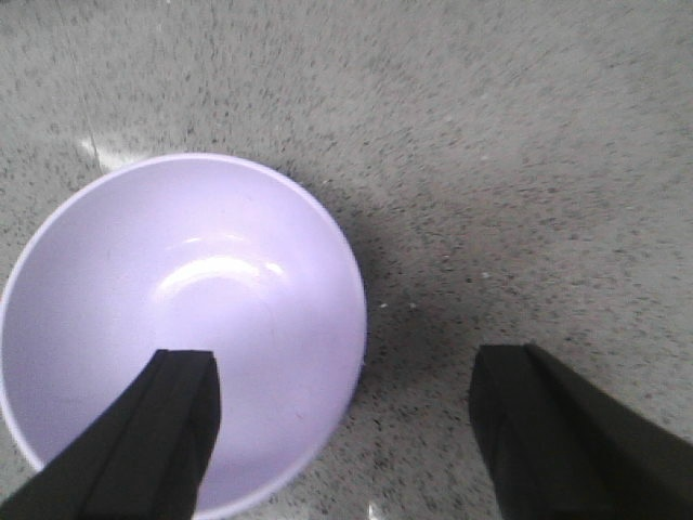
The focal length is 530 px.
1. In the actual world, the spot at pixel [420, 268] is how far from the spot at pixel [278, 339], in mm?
about 79 millimeters
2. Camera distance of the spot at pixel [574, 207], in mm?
about 279 millimeters
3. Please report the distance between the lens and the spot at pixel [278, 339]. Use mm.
about 237 millimeters
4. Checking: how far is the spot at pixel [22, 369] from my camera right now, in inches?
about 7.6 inches
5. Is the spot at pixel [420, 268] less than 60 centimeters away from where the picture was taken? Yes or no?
yes
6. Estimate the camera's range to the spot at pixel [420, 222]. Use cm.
about 27.5 centimeters
